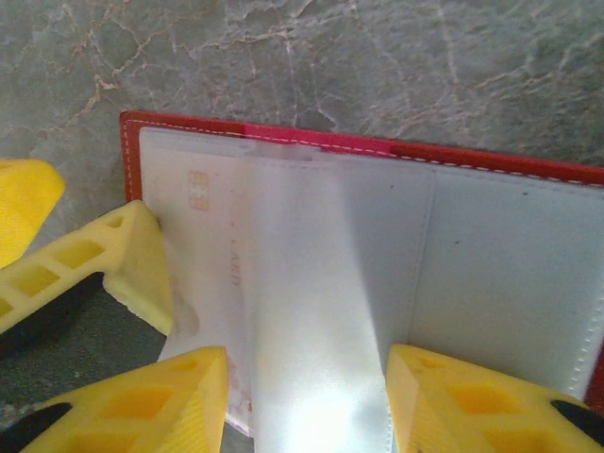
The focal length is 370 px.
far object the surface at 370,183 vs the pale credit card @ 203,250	The pale credit card @ 203,250.
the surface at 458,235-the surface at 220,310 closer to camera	The surface at 458,235.
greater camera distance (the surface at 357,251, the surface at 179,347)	The surface at 179,347.
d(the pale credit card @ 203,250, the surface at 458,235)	0.08 metres.
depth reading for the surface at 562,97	0.06 metres.
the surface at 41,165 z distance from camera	0.14 metres.
